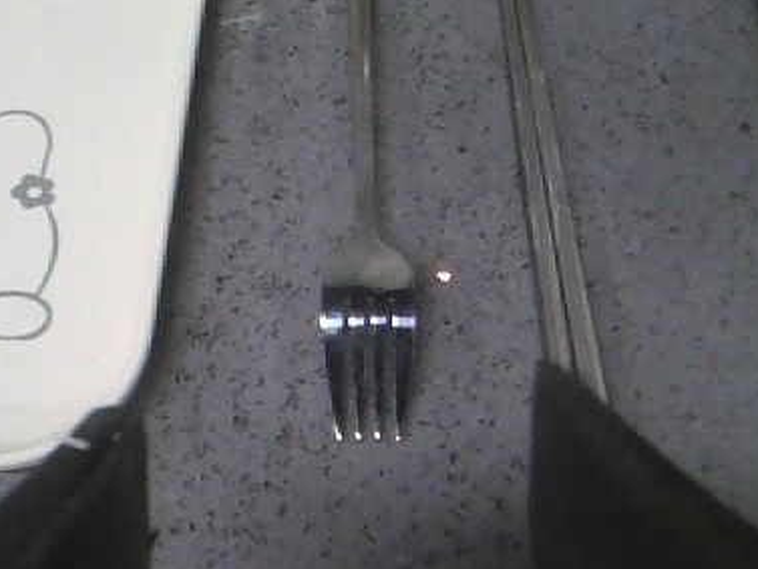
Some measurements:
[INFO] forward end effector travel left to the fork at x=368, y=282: 5 in
